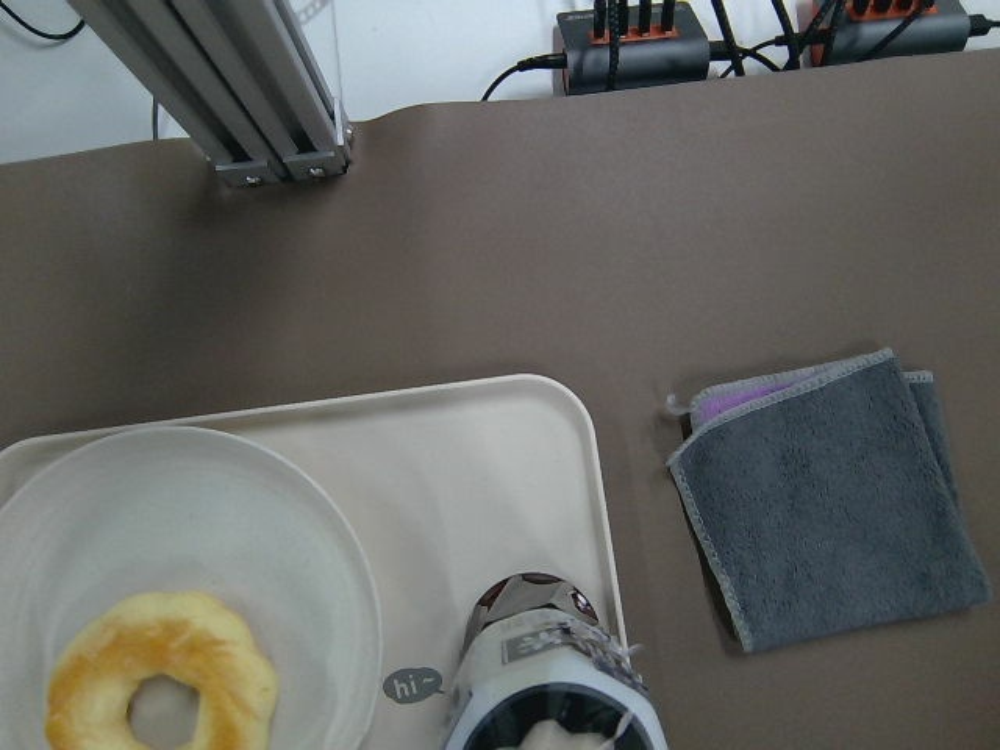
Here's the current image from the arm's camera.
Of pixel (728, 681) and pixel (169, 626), pixel (728, 681) is lower.
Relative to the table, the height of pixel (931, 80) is 0 millimetres.
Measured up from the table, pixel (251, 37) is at 116 millimetres.
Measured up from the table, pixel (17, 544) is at 17 millimetres.
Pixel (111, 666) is 31 millimetres above the table.
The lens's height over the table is 367 millimetres.
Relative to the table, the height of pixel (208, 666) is 34 millimetres.
